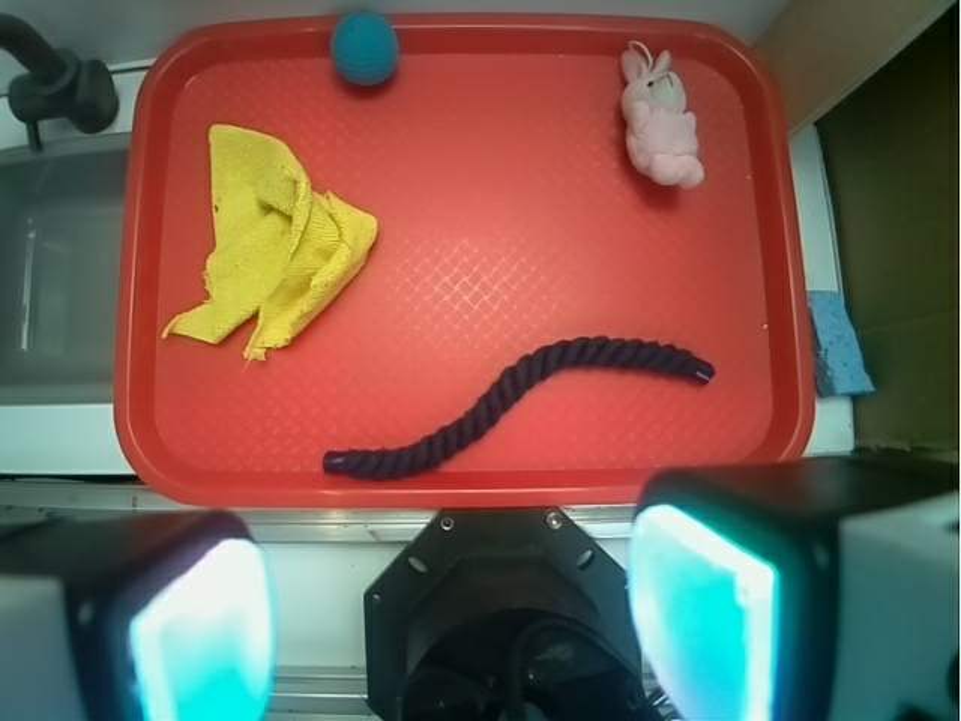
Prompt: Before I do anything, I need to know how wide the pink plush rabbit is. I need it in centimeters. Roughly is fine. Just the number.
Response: 4

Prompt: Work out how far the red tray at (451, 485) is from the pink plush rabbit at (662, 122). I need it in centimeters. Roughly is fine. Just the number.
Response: 24

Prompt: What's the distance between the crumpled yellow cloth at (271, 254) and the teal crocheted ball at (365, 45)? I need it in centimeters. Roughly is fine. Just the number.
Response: 13

